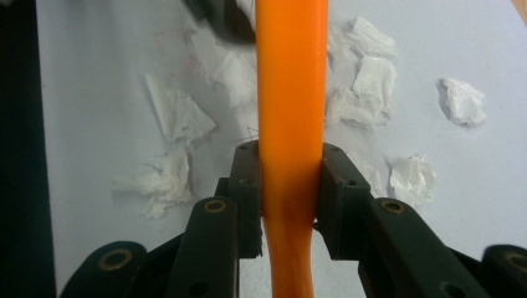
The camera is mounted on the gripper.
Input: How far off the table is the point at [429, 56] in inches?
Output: Its height is 0.0 inches.
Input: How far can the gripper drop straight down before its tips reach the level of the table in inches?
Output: The drop is 3.7 inches.
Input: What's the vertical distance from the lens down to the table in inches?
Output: The camera is at 7.8 inches.
